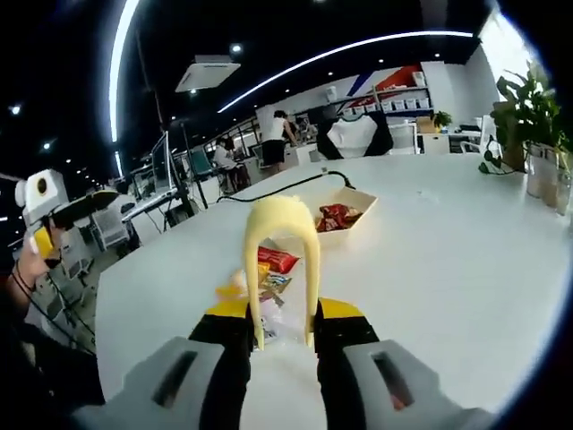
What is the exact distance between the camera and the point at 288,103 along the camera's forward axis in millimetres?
5068

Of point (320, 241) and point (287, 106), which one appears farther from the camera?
point (287, 106)

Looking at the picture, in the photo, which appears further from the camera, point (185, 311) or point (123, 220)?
point (123, 220)

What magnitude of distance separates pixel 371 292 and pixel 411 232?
0.413ft

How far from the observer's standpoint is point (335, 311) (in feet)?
0.273

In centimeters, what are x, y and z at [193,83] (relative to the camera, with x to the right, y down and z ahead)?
(-159.4, -229.7, 246.7)

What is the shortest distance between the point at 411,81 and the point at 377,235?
5016 mm

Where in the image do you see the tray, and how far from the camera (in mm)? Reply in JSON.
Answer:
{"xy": [345, 218], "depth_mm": 273}

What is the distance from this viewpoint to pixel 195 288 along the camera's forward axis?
0.787ft

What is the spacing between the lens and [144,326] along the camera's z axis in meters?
0.168

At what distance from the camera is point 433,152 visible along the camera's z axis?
176.9 centimetres

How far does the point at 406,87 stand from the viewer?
2.979 meters

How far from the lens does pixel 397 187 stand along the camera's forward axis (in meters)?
0.390

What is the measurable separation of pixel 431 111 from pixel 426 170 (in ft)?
13.917

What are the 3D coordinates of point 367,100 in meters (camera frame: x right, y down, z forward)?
(2.092, -2.827, 3.771)

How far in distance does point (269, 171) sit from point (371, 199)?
12.384 feet

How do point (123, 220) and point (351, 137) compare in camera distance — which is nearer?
point (123, 220)

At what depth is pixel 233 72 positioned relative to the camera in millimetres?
2538
